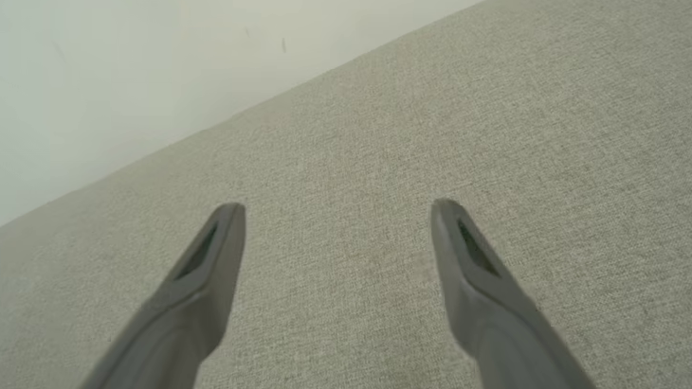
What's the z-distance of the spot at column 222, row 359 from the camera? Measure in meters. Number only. 0.234
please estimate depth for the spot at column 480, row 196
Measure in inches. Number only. 9.4
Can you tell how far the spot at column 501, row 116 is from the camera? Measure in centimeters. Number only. 27.5
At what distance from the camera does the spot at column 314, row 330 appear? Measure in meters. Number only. 0.228
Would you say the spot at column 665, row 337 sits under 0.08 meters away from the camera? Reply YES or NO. NO
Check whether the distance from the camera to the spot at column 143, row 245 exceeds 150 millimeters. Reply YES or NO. YES
